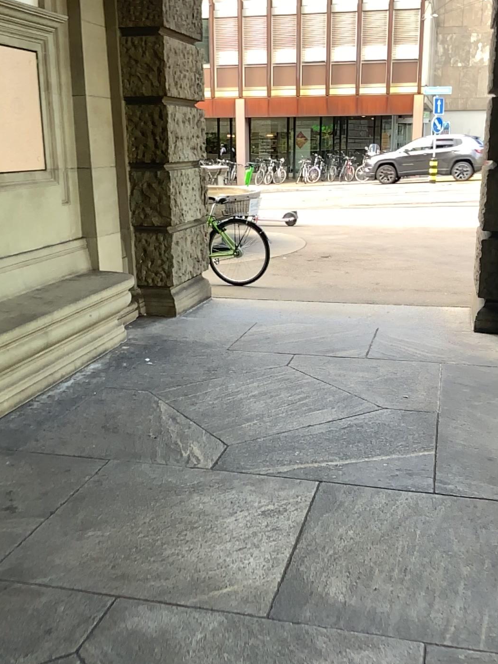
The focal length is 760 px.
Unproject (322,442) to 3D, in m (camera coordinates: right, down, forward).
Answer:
(0.36, 0.54, 3.70)

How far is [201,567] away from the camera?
2633mm

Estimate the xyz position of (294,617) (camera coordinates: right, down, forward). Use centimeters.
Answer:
(14, 89, 236)

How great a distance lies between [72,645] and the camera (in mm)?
2229

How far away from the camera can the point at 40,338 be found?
4.40 m

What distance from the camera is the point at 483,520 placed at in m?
2.93

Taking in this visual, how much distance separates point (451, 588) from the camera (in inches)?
98.1

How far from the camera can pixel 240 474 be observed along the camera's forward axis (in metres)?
3.36

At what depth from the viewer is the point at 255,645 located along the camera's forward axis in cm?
223

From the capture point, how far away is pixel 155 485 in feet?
10.7

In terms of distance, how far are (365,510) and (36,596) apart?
1289 millimetres

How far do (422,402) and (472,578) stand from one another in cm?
173

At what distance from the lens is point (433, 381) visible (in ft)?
15.0

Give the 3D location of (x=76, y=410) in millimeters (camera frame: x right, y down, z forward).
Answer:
(-936, 425, 4149)
